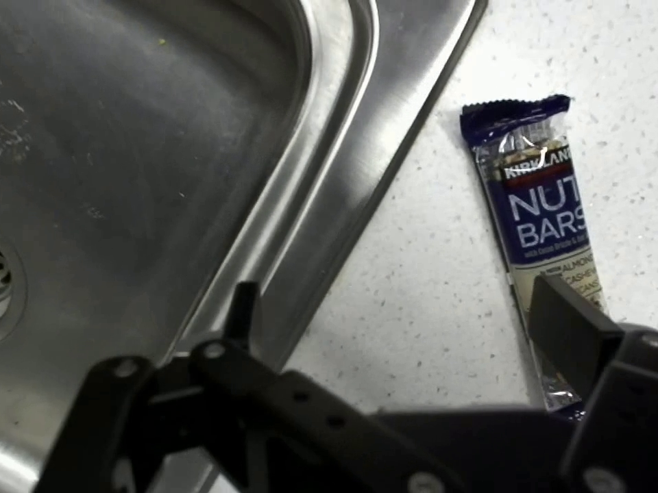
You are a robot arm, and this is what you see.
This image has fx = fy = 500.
- Is the surface at x=328, y=252 less than 40 cm away from where the picture was taken?
= Yes.
- At what distance from the camera does the surface at x=336, y=211 appear? In cm, please. Roughly is fine.
= 23
- What's the depth to the surface at x=88, y=404? In cm, please. Roughly is fine.
= 9
- how far away is the surface at x=456, y=178 from the camera in this shot
In cm, please. Roughly is fine.
= 23
- What's the distance from my viewpoint to the surface at x=467, y=57? In cm, please. Roughly is fine.
= 22
- Depth estimate for the surface at x=272, y=299, please. In cm, please. Roughly is fine.
= 24
